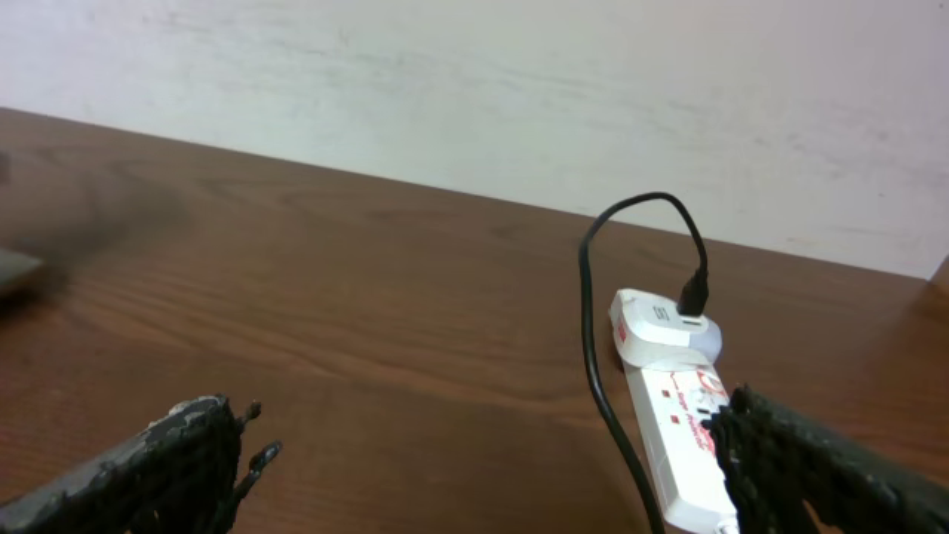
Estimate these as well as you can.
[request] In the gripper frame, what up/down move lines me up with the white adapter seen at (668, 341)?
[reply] 122 mm down
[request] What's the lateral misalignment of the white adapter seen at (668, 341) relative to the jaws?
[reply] 141 mm to the right
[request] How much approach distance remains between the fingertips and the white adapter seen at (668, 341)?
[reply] Roughly 220 mm
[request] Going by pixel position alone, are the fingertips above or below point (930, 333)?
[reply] Below
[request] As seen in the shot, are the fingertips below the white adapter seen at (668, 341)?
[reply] Yes
